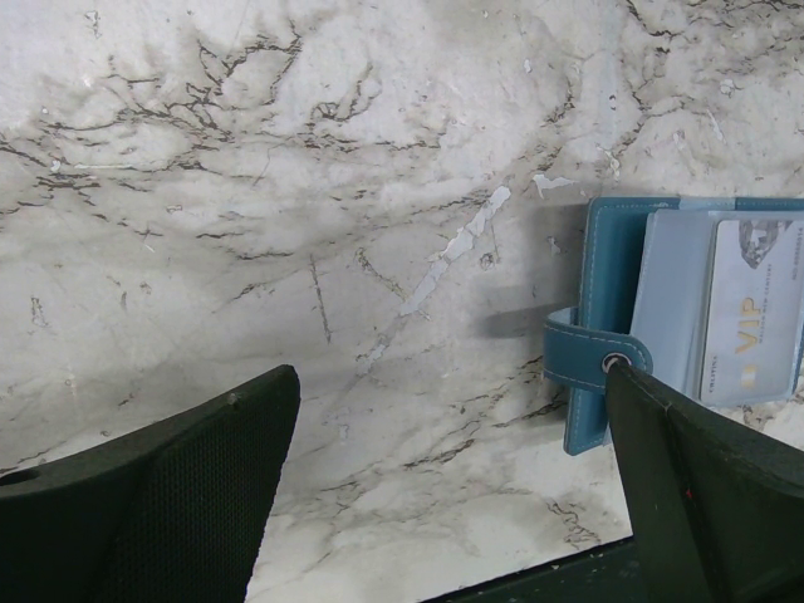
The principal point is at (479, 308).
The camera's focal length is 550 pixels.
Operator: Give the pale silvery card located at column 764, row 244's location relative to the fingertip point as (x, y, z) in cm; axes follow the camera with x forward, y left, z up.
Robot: (10.0, -13.9, 4.8)
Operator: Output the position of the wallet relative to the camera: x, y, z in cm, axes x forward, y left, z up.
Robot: (18.8, -3.8, -1.2)
